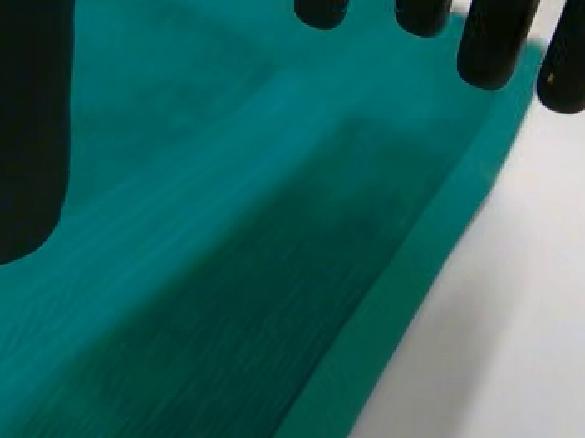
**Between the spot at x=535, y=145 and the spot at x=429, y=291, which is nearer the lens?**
the spot at x=429, y=291

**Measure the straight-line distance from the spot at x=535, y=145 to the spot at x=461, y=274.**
13.1 cm

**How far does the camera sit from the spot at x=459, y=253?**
34.2 cm

